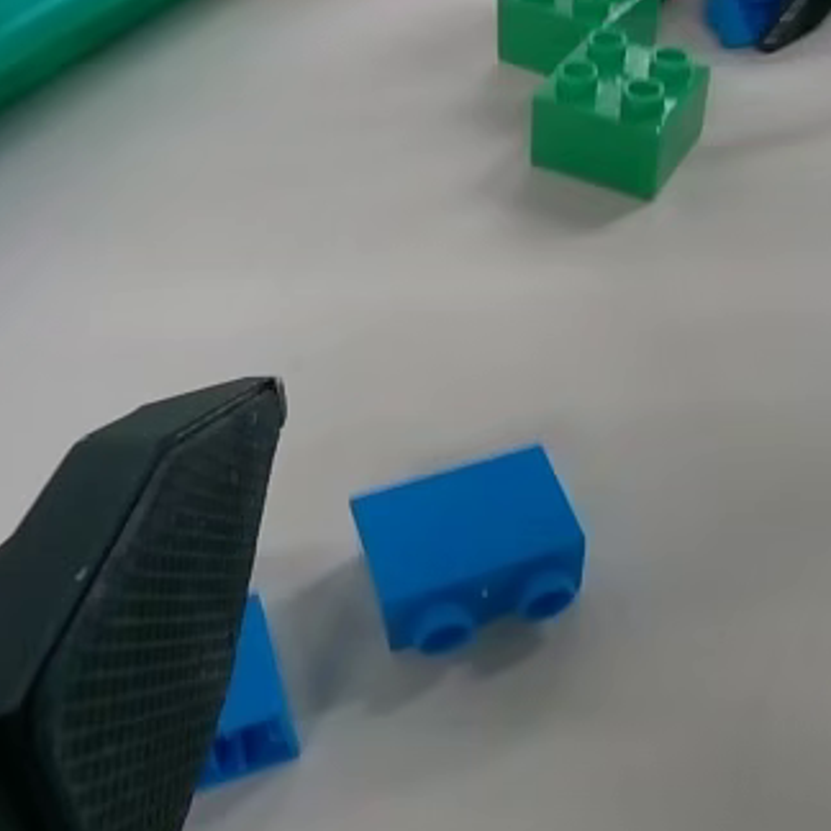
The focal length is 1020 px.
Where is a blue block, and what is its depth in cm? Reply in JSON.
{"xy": [470, 545], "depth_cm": 14.7}
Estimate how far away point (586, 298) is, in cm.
20.7
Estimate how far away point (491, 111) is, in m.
0.254
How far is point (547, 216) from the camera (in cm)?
22.6
